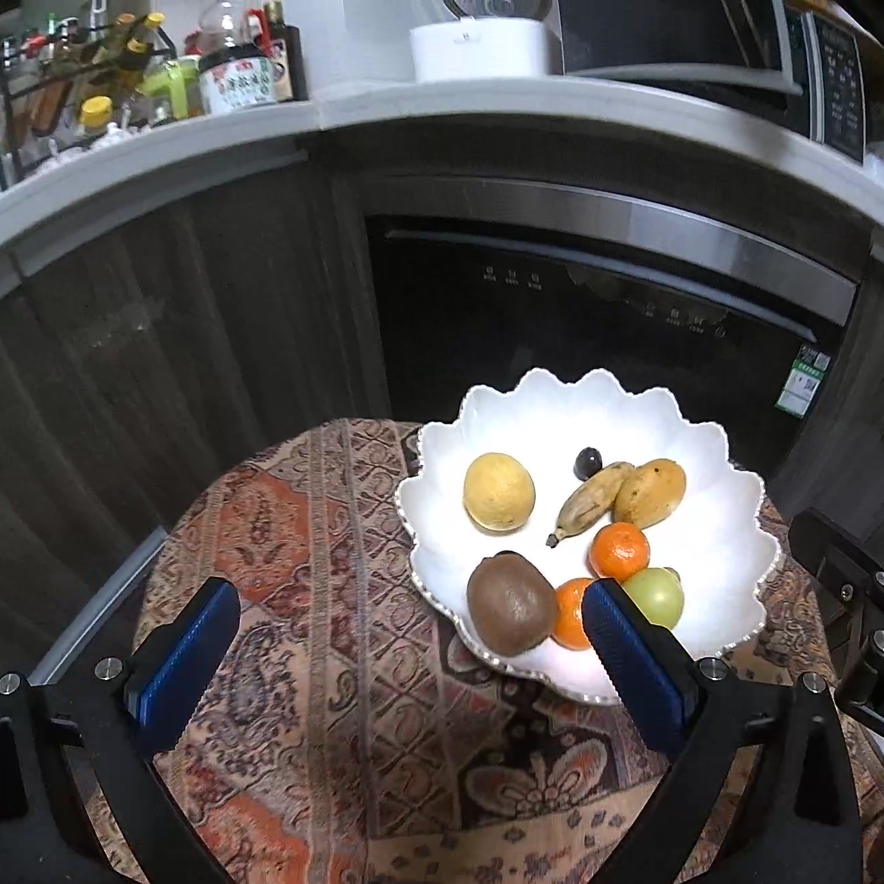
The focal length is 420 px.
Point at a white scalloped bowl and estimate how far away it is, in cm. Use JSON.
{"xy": [715, 541], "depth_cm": 26.7}
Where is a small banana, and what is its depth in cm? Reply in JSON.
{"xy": [594, 498], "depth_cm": 30.5}
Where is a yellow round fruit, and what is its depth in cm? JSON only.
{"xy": [500, 492], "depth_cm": 29.0}
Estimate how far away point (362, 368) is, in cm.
65.9
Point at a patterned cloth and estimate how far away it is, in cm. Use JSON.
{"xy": [349, 744], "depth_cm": 22.1}
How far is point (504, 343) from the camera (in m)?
0.507
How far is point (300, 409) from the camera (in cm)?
58.2
